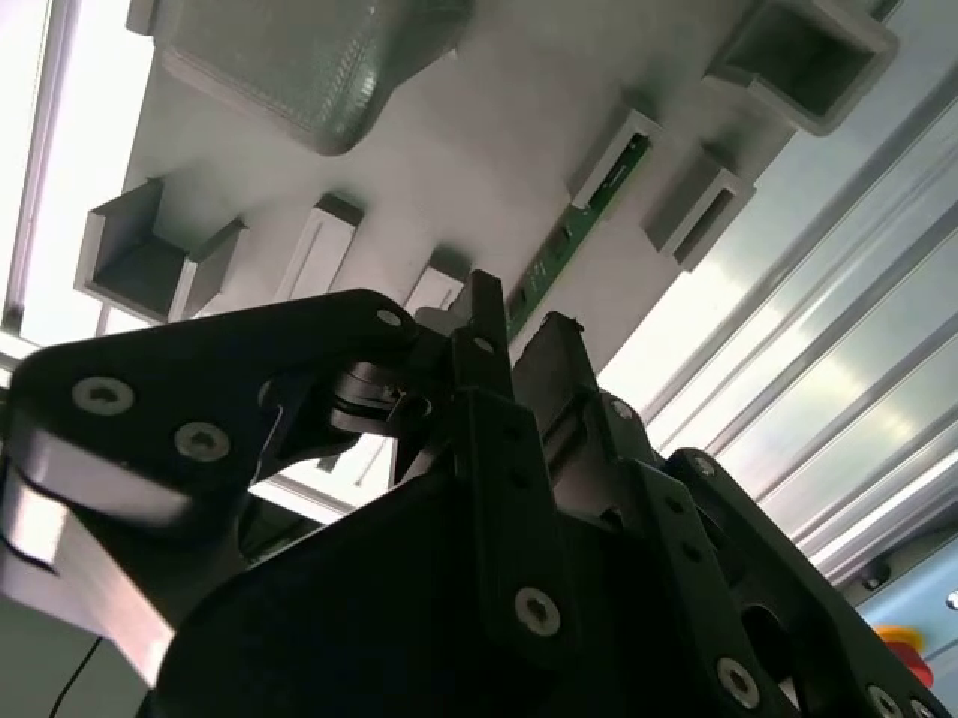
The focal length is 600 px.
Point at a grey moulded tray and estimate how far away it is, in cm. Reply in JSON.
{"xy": [135, 269], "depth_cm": 22.4}
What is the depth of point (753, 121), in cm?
20.5
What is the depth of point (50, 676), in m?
1.24
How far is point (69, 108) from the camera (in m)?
0.22
